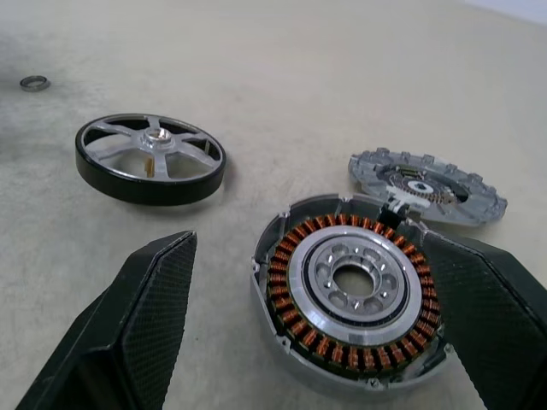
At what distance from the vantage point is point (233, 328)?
0.486 ft

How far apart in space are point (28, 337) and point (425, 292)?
0.167 m

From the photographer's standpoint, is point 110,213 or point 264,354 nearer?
point 264,354

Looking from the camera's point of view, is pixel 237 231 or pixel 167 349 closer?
pixel 167 349

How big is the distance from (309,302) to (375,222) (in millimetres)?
60

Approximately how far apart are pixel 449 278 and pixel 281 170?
0.148 meters

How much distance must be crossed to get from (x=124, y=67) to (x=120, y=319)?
0.973ft

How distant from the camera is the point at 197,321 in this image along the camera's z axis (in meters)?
0.148

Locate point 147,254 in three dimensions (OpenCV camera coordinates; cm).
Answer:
(-2.8, 1.1, 7.5)

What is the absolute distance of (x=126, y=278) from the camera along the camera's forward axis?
0.225 feet

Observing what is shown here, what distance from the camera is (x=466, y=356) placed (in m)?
0.077

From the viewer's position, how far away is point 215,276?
16.5 cm

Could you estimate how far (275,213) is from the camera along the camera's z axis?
0.644ft

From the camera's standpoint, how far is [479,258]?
7.3 centimetres

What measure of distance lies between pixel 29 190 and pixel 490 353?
22.7 cm

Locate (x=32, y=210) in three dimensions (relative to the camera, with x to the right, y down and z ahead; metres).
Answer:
(-0.132, 0.003, 0.184)

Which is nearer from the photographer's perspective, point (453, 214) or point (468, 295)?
point (468, 295)

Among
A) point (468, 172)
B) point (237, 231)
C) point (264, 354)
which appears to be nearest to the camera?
point (264, 354)

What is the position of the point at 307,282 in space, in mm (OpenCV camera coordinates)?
(16, 33, 145)

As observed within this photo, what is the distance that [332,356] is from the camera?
125 millimetres

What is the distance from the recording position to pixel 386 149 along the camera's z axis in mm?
236

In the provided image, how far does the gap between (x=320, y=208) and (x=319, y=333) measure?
0.217 feet

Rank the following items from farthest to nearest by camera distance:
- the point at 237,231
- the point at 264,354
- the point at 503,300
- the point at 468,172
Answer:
the point at 468,172, the point at 237,231, the point at 264,354, the point at 503,300
